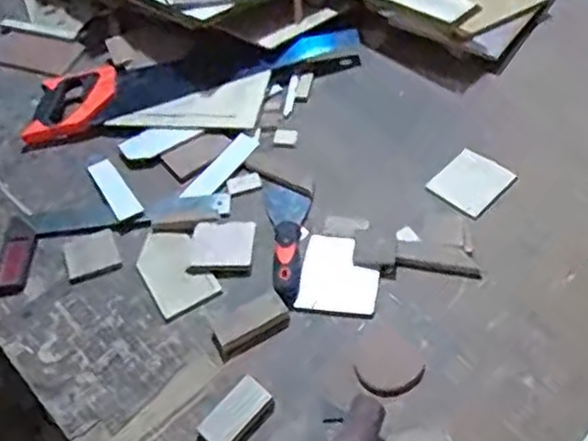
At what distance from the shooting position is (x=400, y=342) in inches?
29.65

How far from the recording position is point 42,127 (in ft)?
3.371

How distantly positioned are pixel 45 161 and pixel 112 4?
30.4 centimetres

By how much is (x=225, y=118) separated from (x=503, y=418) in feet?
1.883

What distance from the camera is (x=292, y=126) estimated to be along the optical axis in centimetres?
98.5

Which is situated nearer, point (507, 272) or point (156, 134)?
point (507, 272)

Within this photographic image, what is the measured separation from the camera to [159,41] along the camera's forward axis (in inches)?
43.51

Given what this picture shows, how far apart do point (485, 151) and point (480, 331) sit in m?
0.271

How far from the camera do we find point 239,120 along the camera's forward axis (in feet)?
3.290

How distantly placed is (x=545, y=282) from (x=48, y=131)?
0.737 meters

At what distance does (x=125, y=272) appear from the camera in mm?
860

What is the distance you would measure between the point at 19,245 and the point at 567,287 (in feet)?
2.273

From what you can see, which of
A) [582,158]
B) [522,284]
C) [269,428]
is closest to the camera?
[269,428]

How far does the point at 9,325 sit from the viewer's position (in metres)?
0.826

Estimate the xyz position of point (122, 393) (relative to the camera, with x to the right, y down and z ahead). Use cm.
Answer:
(-19.0, 19.1, 75.4)

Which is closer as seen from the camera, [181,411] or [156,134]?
[181,411]

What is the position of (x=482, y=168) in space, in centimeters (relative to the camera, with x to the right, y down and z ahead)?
(25.1, -7.0, 88.7)

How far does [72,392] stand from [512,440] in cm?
47.2

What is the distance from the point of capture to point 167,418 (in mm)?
729

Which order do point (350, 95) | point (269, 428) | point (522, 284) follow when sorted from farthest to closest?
1. point (350, 95)
2. point (522, 284)
3. point (269, 428)

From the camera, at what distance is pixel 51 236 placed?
2.994ft

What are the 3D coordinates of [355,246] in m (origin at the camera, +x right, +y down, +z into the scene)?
(0.076, 0.032, 0.834)

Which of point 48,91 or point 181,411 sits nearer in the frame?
point 181,411
